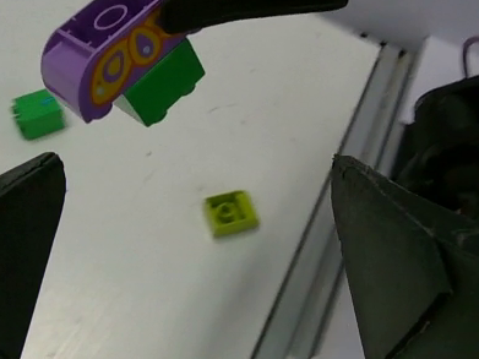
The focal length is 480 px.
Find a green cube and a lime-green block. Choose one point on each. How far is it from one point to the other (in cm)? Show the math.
Green cube: at (38, 112), depth ~ 46.4 cm
Lime-green block: at (230, 213), depth ~ 44.6 cm
Difference across the image ~ 20.8 cm
Depth difference = 46.4 - 44.6 = 1.8 cm
Distance = sqrt(difference across the image**2 + depth difference**2) = sqrt(20.8**2 + 1.8**2) = 20.9 cm
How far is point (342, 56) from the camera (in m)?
0.63
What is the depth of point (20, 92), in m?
0.51
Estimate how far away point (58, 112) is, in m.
0.47
